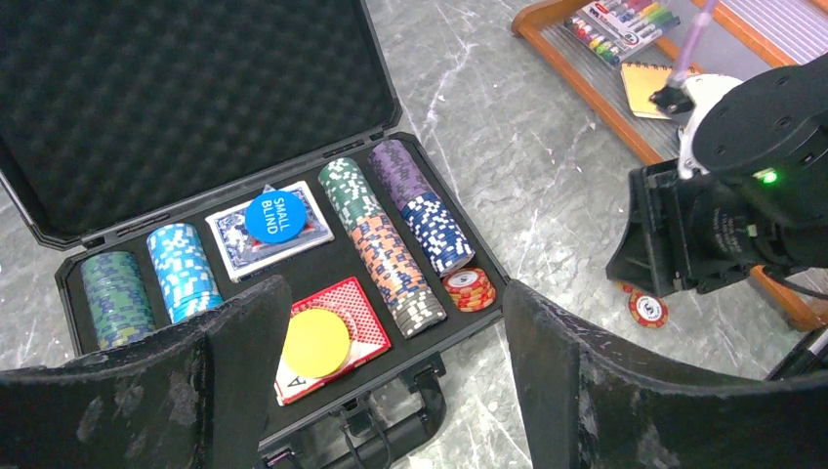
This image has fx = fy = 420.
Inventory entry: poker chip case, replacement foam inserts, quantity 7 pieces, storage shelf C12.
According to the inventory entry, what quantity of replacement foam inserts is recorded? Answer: 7 pieces
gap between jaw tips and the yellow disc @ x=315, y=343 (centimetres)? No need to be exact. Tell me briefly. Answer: The straight-line distance between the gripper tips and the yellow disc @ x=315, y=343 is 18cm.
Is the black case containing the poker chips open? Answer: Yes, the black case is open.
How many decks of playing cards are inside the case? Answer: There are two decks of playing cards inside the case.
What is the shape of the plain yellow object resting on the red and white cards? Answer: A round disc
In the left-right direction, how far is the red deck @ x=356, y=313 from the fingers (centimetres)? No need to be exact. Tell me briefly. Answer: To line the gripper up with the red deck @ x=356, y=313, it needs to move 4cm left.
